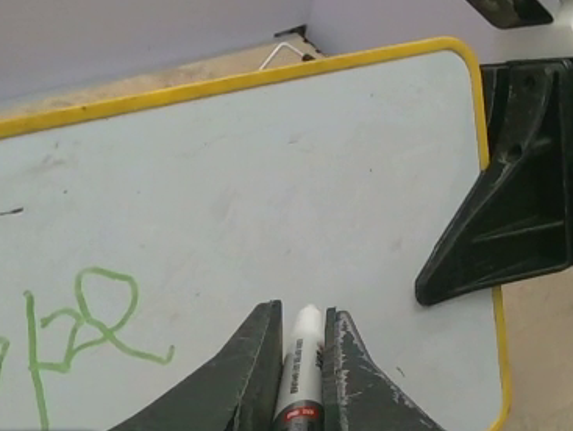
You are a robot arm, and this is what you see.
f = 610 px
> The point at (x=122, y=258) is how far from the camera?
approx. 23.2 cm
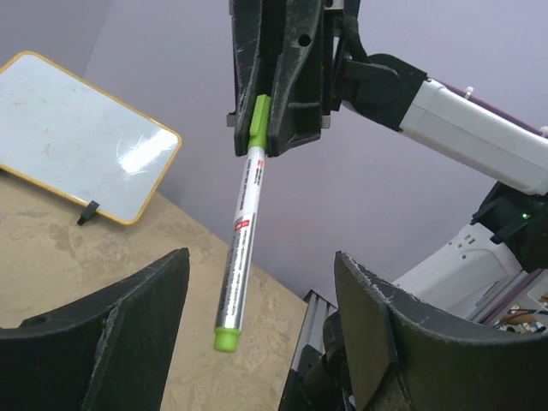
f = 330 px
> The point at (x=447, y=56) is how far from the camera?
approx. 61.0 cm
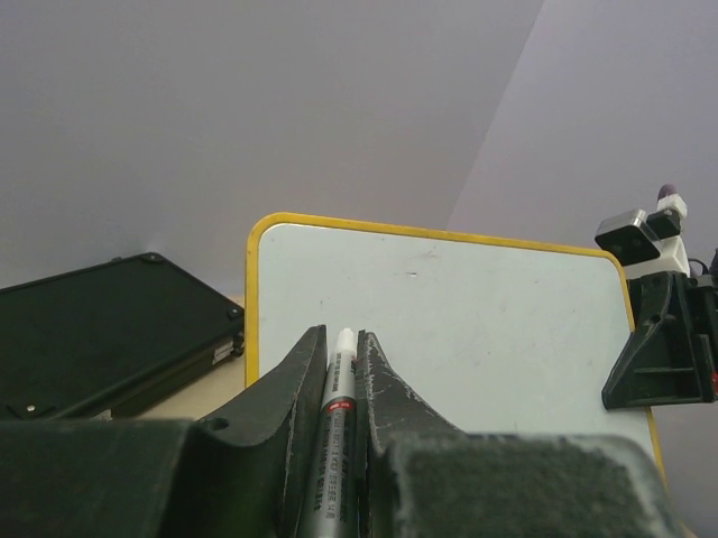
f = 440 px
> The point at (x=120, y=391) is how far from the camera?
approx. 41.9 cm
